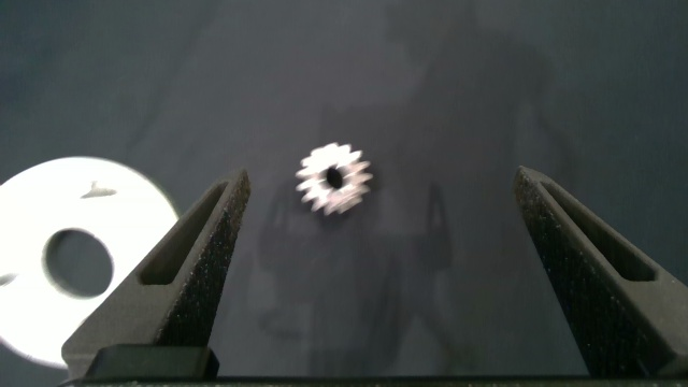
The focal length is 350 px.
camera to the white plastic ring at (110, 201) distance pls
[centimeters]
Roughly 22.9 centimetres
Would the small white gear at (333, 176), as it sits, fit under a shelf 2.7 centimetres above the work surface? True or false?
True
